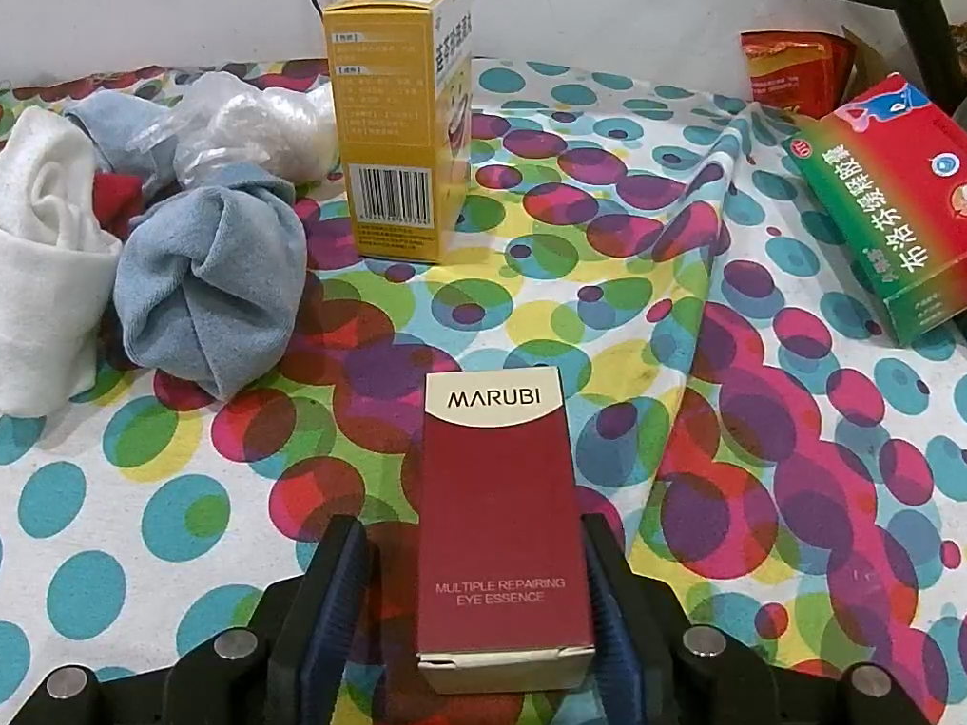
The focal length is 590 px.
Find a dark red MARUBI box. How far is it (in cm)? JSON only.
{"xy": [499, 481], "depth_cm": 10.5}
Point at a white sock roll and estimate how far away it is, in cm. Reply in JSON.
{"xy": [29, 272], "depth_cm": 12.1}
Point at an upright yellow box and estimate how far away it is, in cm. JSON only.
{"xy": [404, 120], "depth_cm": 15.0}
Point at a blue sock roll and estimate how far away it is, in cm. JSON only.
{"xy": [209, 291], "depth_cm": 13.3}
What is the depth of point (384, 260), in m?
0.192
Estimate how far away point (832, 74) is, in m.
0.255
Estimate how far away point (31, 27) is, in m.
0.279
